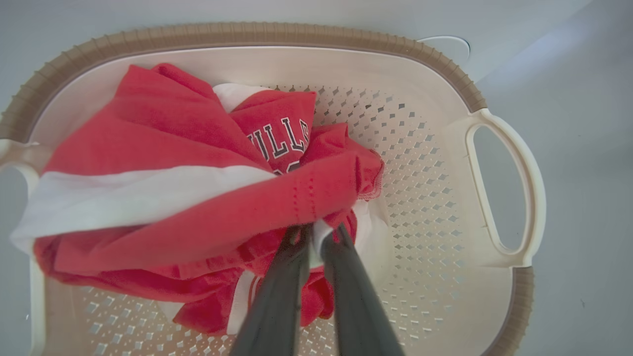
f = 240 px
Quick one: depth of the point at (x=397, y=19)?
Answer:
Approximately 17.0 cm
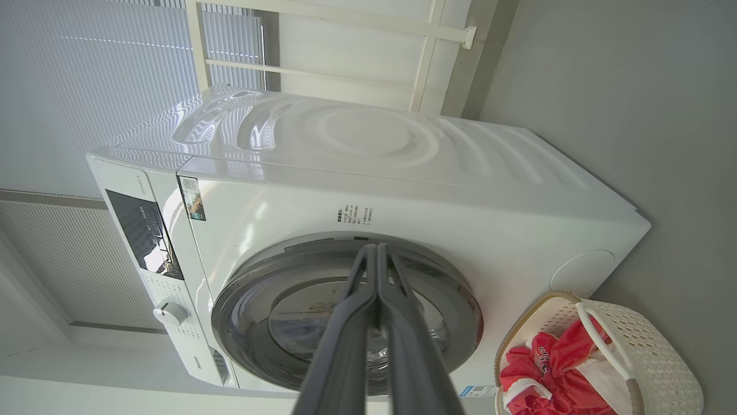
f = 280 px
Quick one: depth of the point at (x=436, y=135)?
Answer:
Approximately 63.8 cm
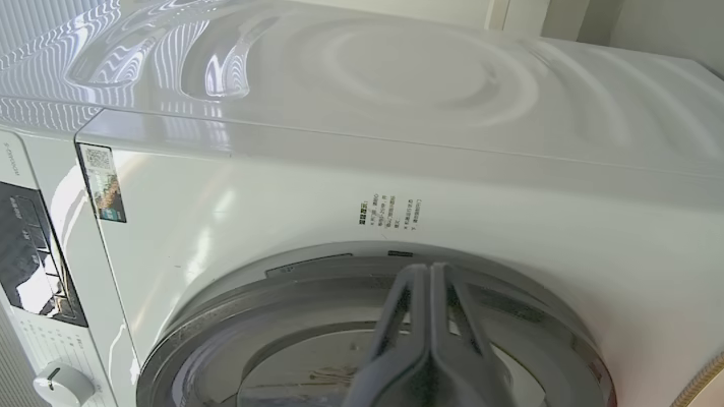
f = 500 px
Quick one: depth of the point at (x=219, y=300)?
Answer:
Approximately 43.2 cm
